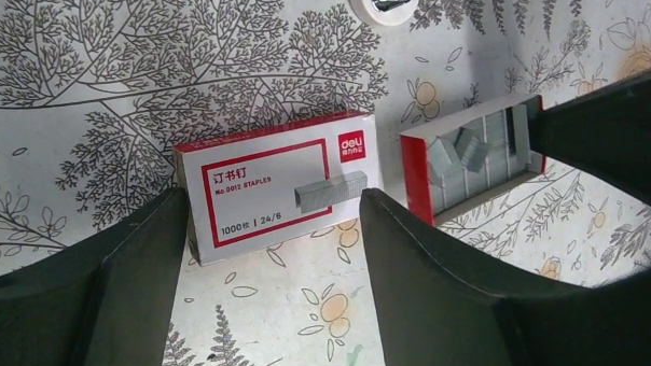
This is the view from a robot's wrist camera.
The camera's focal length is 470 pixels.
How far should the hand move laterally to line up with the tray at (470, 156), in centimeters? Number only. Count left as positive.
-7.7

From the camera, how far is the red-and-white staple box sleeve, in centimeters? Number only.
15.0

Would the hand remain short of the tray following a 4.8 centimeters forward move along its axis? Answer yes or no.
No

